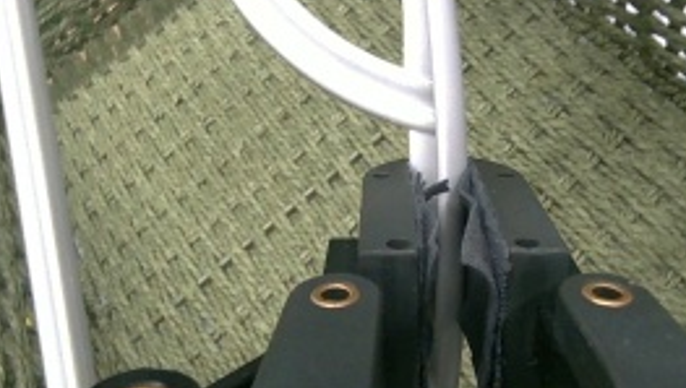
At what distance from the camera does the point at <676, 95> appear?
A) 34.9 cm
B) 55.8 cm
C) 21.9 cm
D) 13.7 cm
C
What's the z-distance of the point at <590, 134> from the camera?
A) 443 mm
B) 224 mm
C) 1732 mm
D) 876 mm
B
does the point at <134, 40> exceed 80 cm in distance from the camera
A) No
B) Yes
A
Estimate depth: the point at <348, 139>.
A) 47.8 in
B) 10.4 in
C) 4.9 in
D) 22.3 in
B
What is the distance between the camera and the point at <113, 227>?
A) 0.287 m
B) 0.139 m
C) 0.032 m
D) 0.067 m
A
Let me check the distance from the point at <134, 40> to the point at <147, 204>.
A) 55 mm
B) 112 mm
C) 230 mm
B
